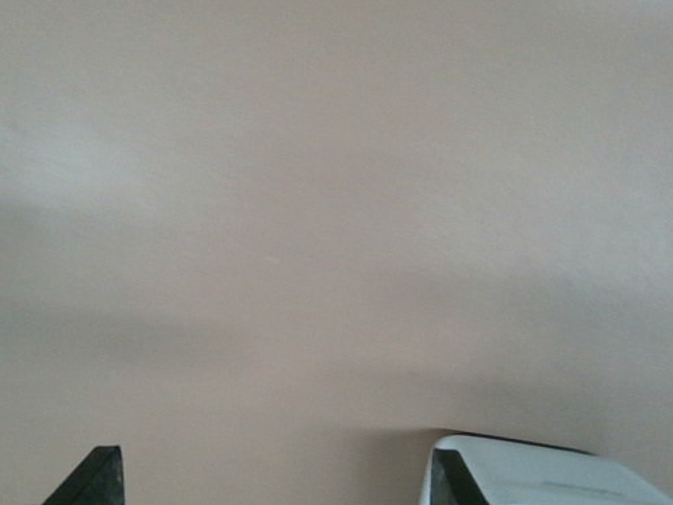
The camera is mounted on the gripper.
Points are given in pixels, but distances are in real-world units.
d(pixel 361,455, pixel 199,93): 28.4 cm
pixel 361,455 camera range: 38.1 cm
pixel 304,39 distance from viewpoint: 36.4 cm
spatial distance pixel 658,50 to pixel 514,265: 17.5 cm
